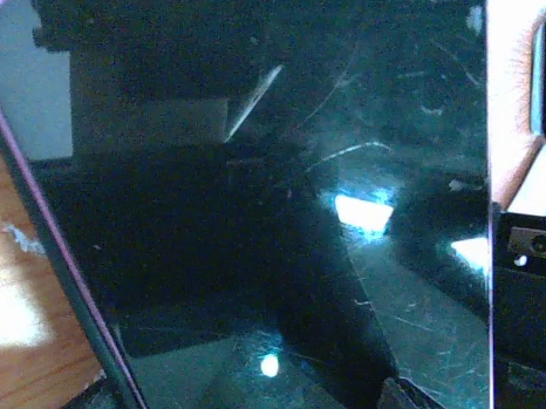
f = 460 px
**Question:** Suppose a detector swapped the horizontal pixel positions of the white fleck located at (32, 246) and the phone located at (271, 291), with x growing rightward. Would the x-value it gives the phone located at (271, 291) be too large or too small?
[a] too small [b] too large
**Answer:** a

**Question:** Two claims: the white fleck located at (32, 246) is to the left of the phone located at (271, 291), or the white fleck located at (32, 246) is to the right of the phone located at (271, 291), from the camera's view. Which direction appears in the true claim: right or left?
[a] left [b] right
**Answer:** a

